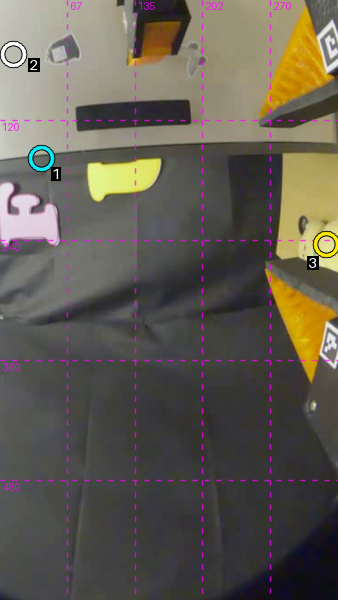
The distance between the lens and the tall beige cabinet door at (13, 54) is 23 cm.
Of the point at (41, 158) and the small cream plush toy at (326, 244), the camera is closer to the point at (41, 158).
